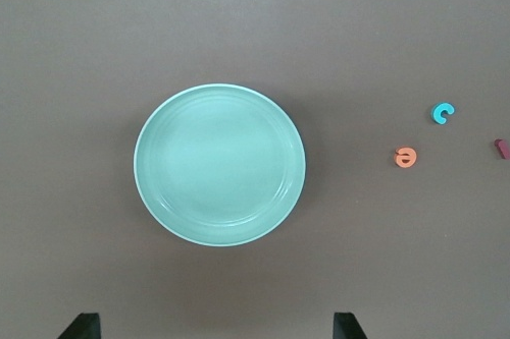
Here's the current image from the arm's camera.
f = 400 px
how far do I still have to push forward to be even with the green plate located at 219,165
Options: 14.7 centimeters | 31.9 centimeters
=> 31.9 centimeters
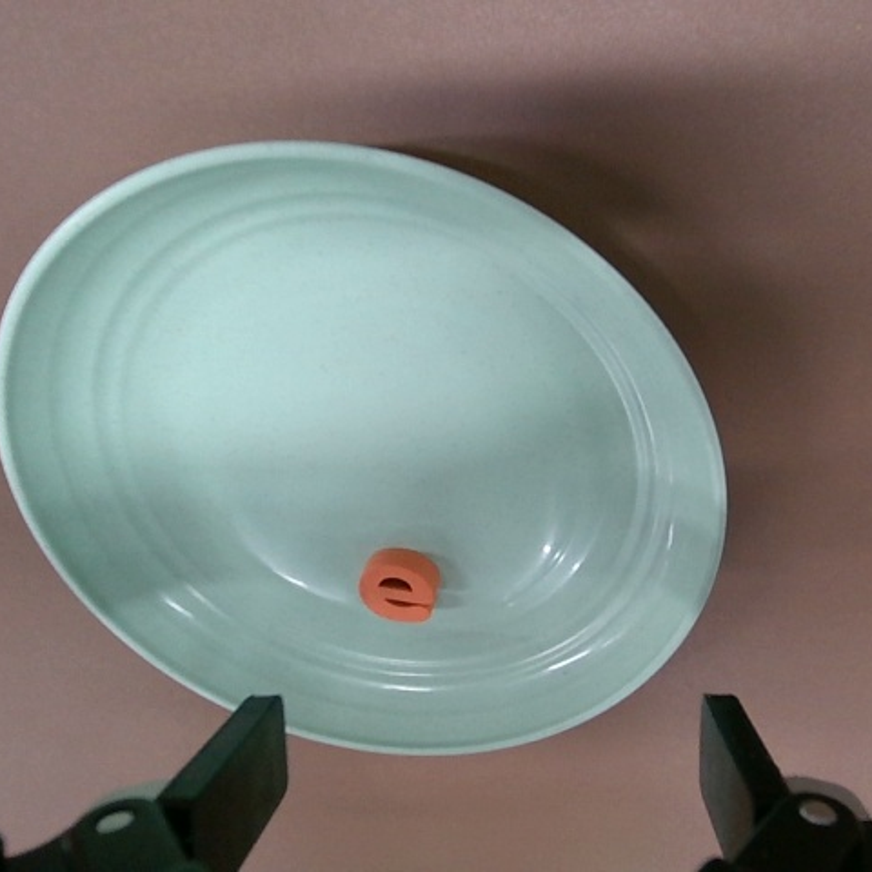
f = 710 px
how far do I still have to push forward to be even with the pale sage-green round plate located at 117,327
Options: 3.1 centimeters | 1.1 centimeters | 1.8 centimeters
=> 3.1 centimeters
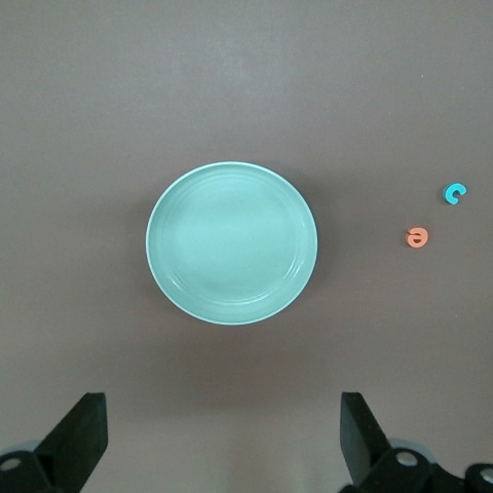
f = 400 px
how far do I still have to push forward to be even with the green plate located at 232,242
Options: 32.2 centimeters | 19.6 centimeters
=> 32.2 centimeters
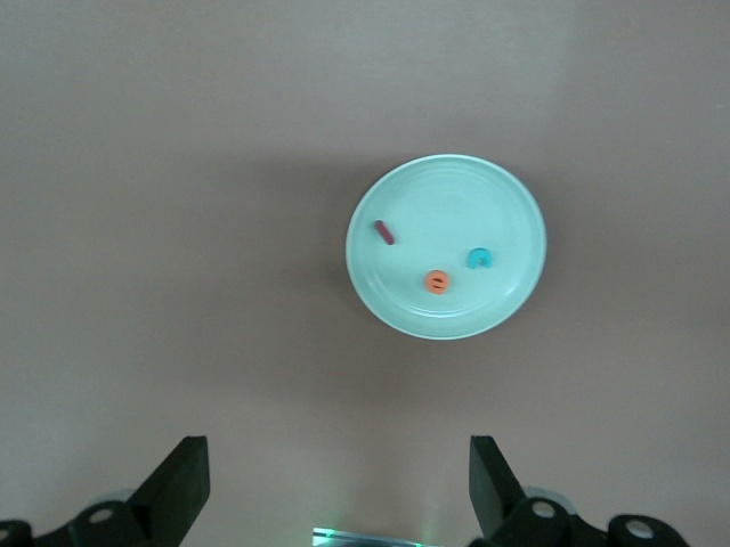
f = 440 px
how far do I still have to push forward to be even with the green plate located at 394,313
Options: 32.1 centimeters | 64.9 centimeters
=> 32.1 centimeters
